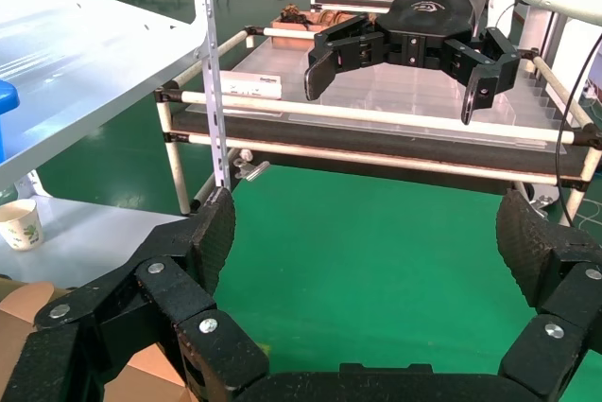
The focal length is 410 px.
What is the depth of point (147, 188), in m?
2.06
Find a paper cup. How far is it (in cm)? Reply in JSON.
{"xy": [15, 221], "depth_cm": 75.5}
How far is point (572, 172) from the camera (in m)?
0.88
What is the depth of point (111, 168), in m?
2.18
